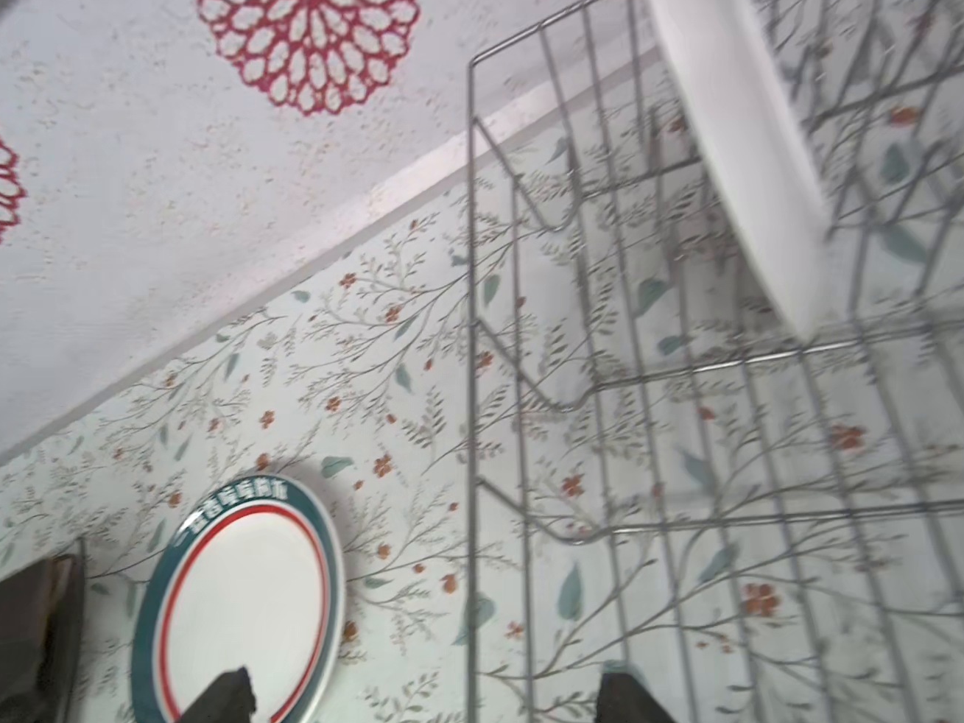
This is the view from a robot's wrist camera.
Which side edge of the image is the dish rack at x=826, y=531 close to, right or left?
Answer: Right
When the round plate at x=242, y=604 is dragged toward the photo's centre, which side of it leads, left or right?
Answer: Right
Which half of the photo could you skip when looking for the round plate at x=242, y=604, right or left?
Answer: Right
